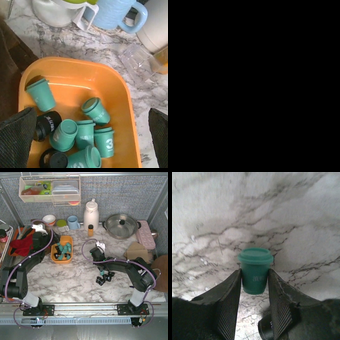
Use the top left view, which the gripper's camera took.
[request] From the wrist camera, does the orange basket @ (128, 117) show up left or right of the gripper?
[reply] Right
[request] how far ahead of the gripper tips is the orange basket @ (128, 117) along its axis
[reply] Approximately 2.9 inches
